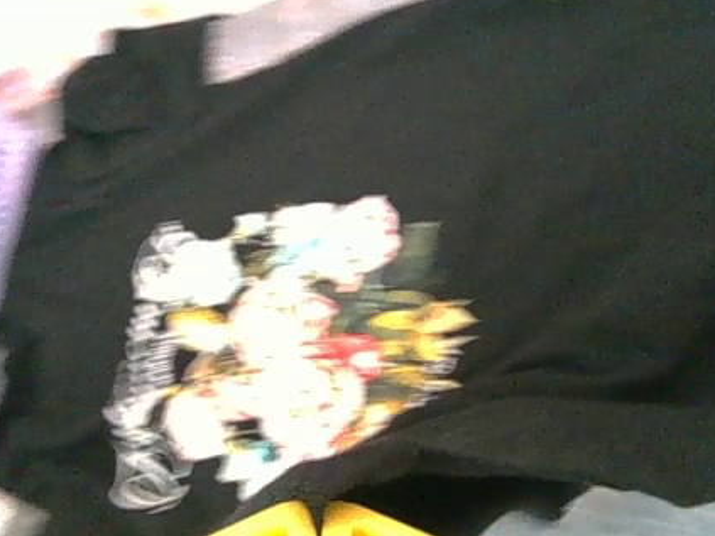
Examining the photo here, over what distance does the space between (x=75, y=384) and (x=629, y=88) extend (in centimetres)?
45.4

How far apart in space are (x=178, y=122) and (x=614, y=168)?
14.66 inches

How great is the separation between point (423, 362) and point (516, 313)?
0.189 feet

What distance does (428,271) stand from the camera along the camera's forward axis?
0.39 m

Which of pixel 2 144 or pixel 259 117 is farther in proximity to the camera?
pixel 2 144

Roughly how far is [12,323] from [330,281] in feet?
1.20

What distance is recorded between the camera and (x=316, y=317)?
41.9cm

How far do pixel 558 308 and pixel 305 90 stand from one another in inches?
10.32

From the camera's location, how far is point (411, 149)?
0.43 meters

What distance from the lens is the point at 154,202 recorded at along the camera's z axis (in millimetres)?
552

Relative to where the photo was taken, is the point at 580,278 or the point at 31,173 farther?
the point at 31,173

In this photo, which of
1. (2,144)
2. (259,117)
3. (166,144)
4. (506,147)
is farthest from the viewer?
(2,144)

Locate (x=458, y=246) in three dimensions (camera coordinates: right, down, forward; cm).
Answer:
(5.8, -1.2, 38.4)

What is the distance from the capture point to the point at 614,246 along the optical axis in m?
0.34

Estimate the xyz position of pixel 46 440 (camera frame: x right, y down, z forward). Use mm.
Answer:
(-252, 139, 516)

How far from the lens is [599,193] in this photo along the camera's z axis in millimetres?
350

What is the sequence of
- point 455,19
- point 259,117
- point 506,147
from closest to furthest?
point 506,147 → point 455,19 → point 259,117

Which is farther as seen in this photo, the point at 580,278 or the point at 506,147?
the point at 506,147

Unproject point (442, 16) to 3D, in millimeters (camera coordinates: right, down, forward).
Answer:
(56, -169, 450)

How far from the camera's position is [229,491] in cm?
40.2

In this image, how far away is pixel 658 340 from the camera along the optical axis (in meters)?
0.31

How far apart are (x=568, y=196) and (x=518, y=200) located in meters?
0.03

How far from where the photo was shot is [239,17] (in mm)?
577
